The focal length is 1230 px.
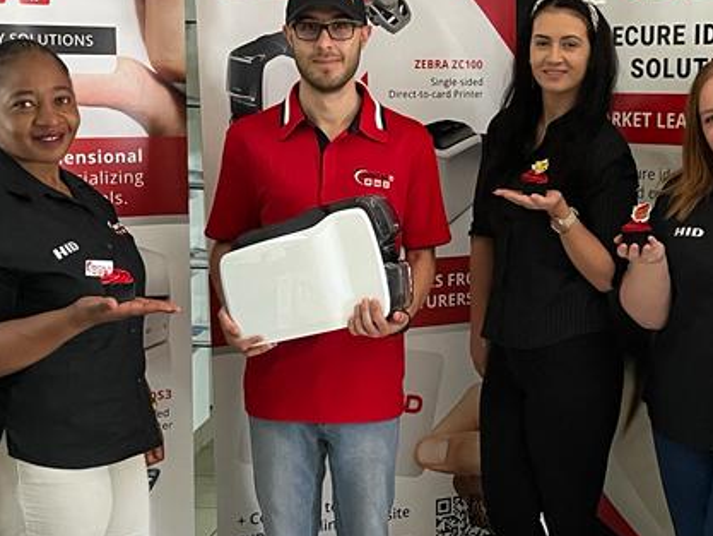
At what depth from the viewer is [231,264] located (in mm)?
2341

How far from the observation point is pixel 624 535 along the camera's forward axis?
10.3 feet

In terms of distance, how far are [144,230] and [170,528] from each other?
2.28 ft

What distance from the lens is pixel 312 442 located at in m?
2.57

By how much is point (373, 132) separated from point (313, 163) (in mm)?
138

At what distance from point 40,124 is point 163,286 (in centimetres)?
60

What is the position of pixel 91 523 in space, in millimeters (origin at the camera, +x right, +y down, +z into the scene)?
(-507, 492, 2393)

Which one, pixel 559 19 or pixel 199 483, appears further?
pixel 199 483

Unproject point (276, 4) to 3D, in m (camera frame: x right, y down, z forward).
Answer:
(-0.18, -0.61, 2.87)

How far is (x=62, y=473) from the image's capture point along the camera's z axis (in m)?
2.34

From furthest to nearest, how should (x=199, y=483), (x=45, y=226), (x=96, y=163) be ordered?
(x=199, y=483) → (x=96, y=163) → (x=45, y=226)

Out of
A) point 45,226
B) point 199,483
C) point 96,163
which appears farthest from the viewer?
point 199,483

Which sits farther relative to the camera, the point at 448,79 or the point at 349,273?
the point at 448,79

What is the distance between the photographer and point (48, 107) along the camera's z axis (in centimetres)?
229

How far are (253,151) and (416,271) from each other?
0.42m

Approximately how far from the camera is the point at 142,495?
2507 millimetres

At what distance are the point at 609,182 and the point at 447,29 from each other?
0.66 metres

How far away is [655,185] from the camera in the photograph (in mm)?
2984

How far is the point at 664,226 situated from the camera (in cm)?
243

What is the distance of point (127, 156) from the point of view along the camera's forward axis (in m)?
2.72

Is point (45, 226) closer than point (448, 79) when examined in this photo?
Yes

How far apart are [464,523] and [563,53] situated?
128 cm

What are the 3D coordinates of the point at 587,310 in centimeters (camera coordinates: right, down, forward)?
(51, 9, 267)
